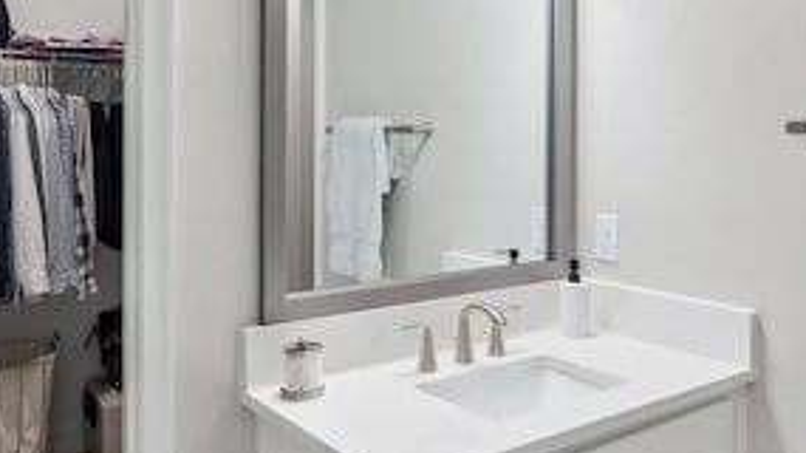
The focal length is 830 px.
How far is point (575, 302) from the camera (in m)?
1.990
